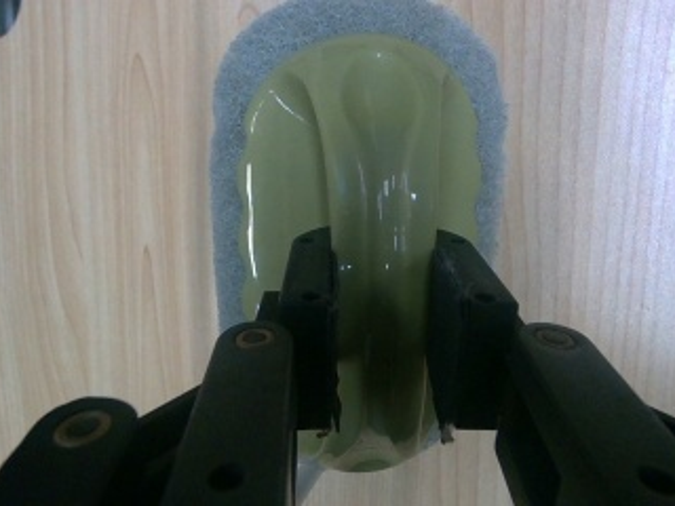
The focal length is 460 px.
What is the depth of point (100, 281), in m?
0.254
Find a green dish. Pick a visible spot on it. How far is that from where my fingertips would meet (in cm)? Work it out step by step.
Where the fingertips would meet: pixel (374, 283), depth ≈ 11.4 cm
Green dish: pixel (361, 165), depth ≈ 9.6 cm
Ahead = object depth - fingertip depth = 9.6 - 11.4 = -1.8 cm
Right of the fingertips ≈ -0.4 cm
Down from the fingertips ≈ -2.6 cm
Straight-line distance = sqrt(ahead^2 + right^2 + down^2) = sqrt((-1.8)^2 + (-0.4)^2 + (-2.6)^2) = 3.2 cm
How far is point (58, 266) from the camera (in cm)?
26.3
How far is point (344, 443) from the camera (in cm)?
10.3
